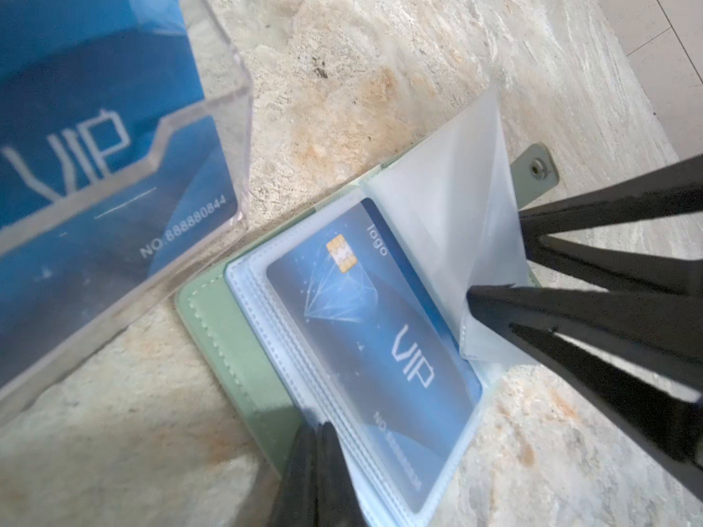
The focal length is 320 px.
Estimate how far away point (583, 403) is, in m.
0.18
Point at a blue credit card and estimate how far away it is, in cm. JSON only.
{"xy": [345, 281], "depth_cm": 11.2}
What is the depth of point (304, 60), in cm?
14.9
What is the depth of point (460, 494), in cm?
12.3
